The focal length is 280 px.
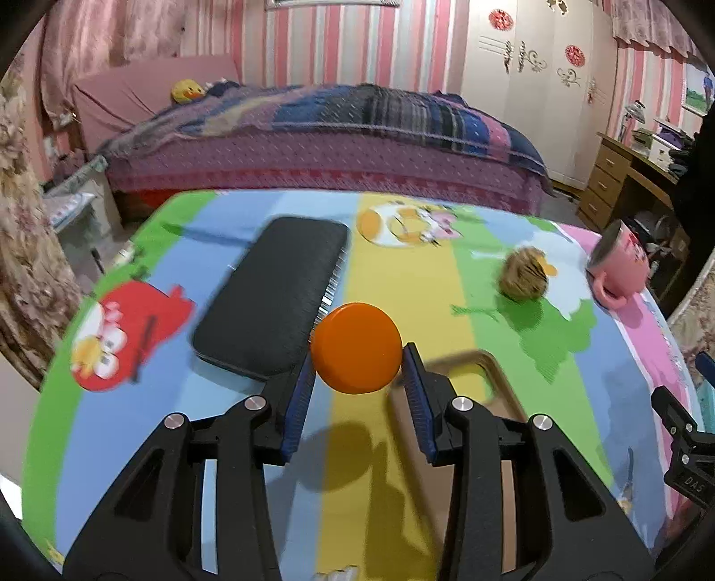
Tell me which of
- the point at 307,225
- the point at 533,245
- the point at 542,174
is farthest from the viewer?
the point at 542,174

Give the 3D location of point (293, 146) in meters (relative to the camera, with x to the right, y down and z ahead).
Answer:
(-0.226, -0.486, 0.874)

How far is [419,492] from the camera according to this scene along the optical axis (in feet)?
0.36

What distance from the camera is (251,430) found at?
0.06 meters

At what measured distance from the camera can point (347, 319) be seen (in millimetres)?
112

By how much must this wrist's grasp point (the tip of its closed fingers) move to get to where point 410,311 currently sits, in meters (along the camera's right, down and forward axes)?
(0.040, -0.015, 0.069)

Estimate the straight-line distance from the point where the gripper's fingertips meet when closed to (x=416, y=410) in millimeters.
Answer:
52

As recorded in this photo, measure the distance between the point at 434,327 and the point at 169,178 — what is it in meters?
1.28

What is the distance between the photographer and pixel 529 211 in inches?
33.81

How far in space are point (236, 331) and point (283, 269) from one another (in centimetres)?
6.1

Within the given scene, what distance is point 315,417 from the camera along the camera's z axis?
5.51 inches

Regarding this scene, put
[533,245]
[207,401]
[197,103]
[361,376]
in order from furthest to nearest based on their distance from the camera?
[197,103]
[533,245]
[207,401]
[361,376]

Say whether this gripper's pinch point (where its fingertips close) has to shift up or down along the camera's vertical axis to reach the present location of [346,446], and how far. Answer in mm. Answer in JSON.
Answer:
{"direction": "down", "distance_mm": 51}

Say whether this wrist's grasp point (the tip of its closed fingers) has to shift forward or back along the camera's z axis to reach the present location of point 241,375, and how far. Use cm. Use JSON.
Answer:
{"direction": "forward", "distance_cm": 2.3}

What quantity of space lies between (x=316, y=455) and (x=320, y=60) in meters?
3.04

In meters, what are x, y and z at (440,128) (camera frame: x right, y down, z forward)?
(0.282, -0.527, 0.801)

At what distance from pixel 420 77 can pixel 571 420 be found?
2.94m

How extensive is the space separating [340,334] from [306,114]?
0.97 metres

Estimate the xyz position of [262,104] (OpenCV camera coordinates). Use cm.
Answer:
(-39.8, -75.3, 92.8)

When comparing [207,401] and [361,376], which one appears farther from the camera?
[207,401]

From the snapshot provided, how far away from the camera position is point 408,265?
9.25 inches

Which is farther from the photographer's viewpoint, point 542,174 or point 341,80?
point 341,80

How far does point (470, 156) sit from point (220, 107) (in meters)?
1.17

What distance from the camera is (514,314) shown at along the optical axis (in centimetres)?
20.1

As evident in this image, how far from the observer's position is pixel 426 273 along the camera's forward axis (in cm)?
22.9

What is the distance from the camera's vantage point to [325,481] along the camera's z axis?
114 millimetres
